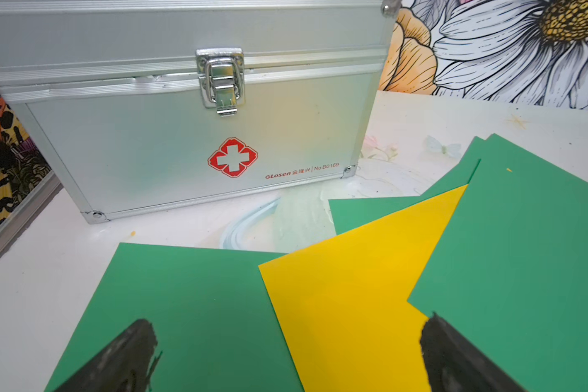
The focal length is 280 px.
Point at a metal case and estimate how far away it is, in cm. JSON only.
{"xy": [100, 42], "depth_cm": 15.0}
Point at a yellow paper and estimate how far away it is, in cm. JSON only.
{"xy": [340, 287], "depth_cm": 20.7}
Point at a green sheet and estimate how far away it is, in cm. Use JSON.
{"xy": [227, 385], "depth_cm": 16.2}
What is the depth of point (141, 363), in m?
0.087
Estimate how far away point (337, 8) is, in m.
0.175
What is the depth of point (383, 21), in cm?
18.8
